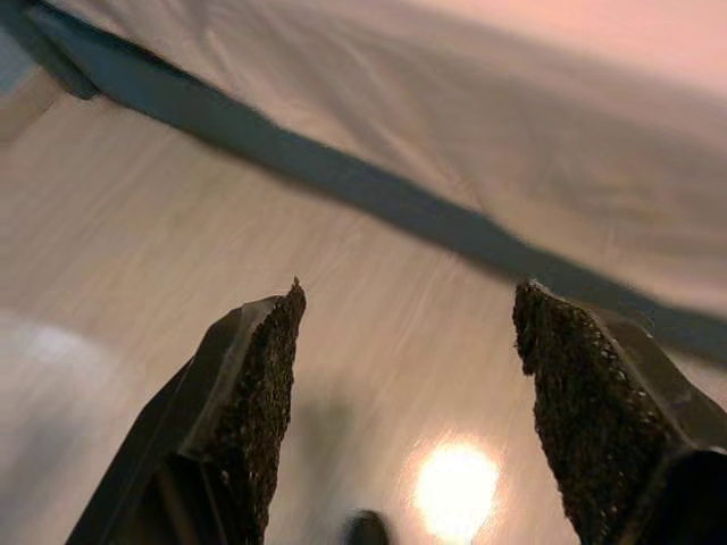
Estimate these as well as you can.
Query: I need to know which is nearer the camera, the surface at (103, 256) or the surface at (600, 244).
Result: The surface at (600, 244).
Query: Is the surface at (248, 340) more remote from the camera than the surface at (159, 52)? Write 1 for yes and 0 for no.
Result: 0
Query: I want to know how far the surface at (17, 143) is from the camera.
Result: About 94.5 cm.
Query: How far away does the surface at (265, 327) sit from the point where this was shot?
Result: About 8.1 cm.
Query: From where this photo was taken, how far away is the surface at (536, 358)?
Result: About 9.7 cm.
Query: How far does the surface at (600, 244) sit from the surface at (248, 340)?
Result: About 49.3 cm.
